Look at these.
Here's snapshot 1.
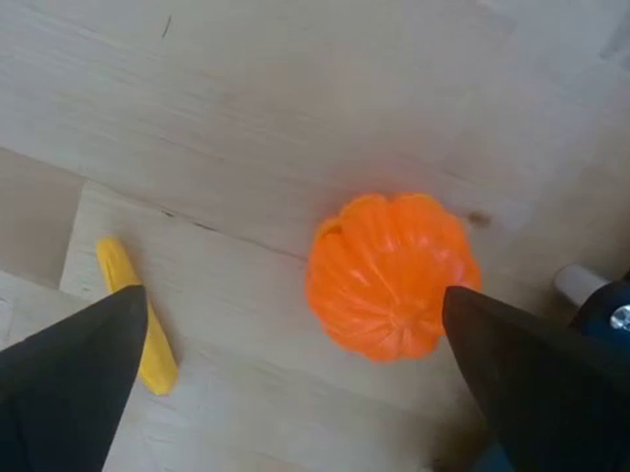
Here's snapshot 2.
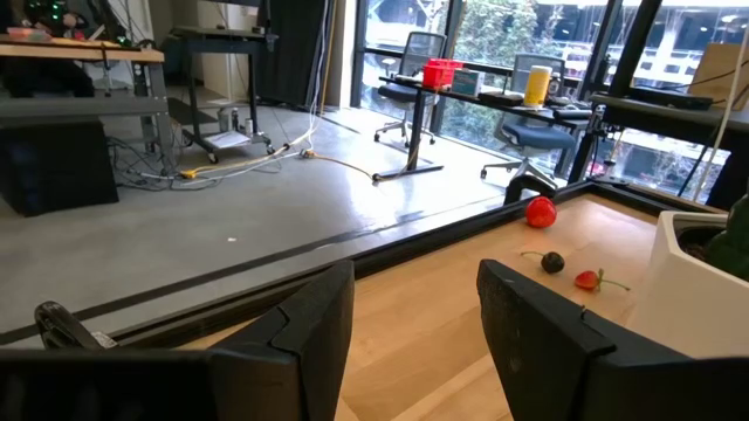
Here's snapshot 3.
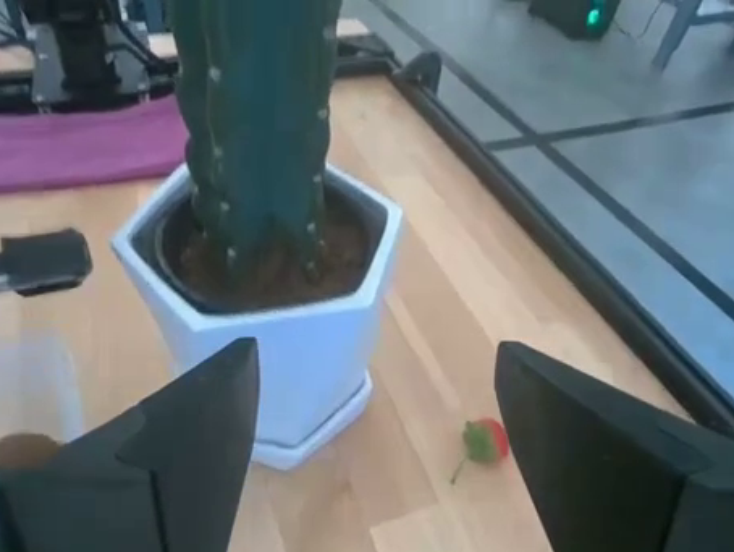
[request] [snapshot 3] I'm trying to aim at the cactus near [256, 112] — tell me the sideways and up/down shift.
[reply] left by 3.7 cm; up by 5.0 cm
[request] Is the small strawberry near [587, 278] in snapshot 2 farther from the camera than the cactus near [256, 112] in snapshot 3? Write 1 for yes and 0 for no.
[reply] 1
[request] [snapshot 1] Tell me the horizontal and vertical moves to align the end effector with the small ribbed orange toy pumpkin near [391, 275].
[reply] right by 2.4 cm; up by 0.4 cm
